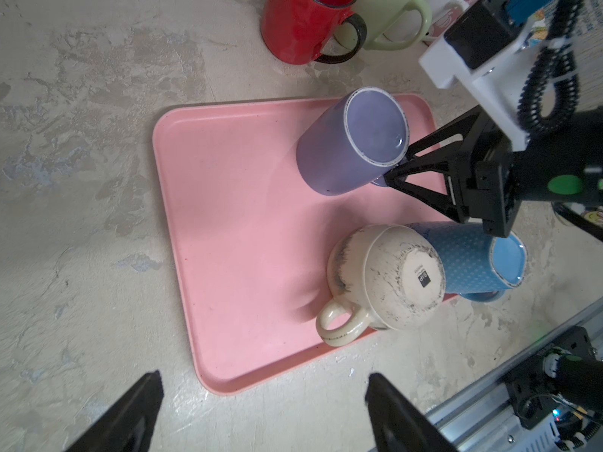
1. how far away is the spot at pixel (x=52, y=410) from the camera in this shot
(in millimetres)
About 185 millimetres
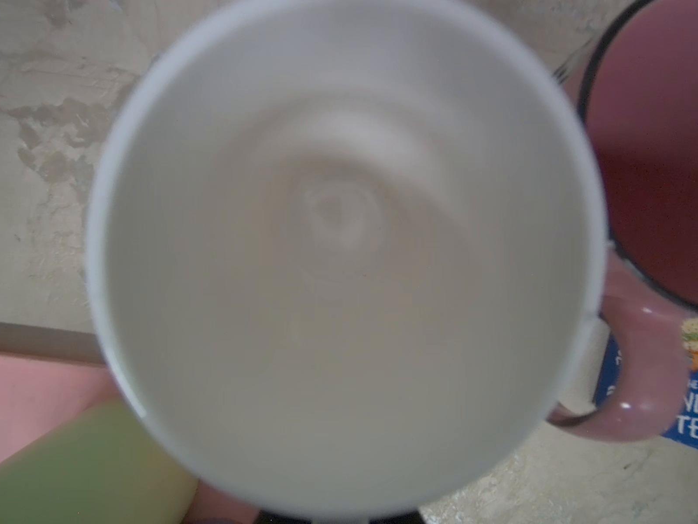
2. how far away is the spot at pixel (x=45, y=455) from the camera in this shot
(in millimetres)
About 117 millimetres
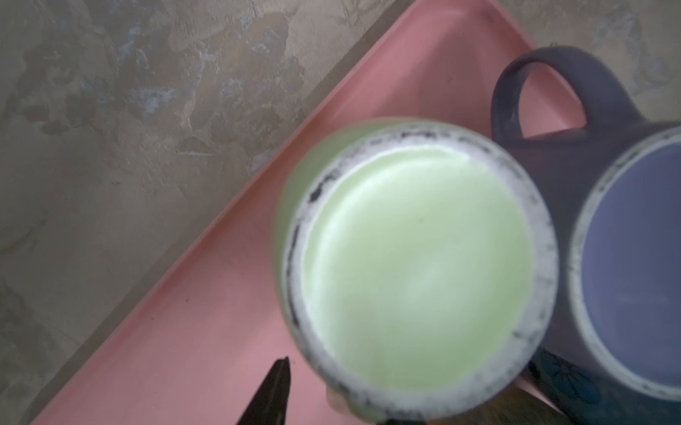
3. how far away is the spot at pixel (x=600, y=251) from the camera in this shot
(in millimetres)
About 74 millimetres
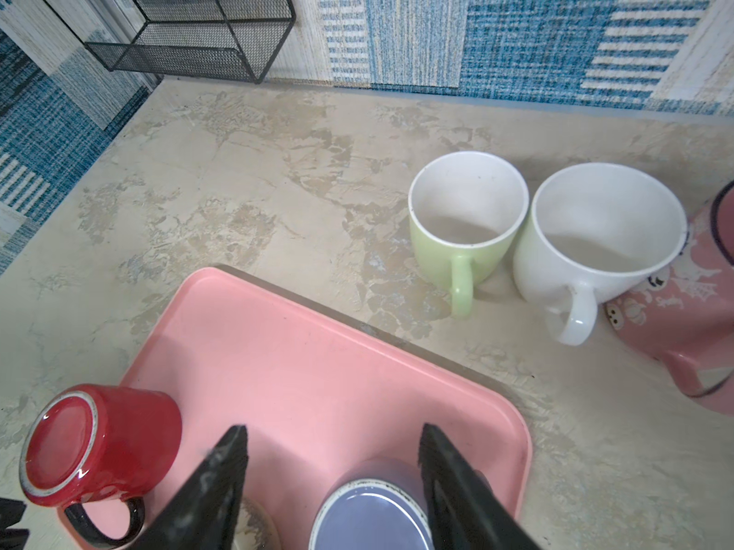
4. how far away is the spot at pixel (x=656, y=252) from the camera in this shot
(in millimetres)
About 214 millimetres
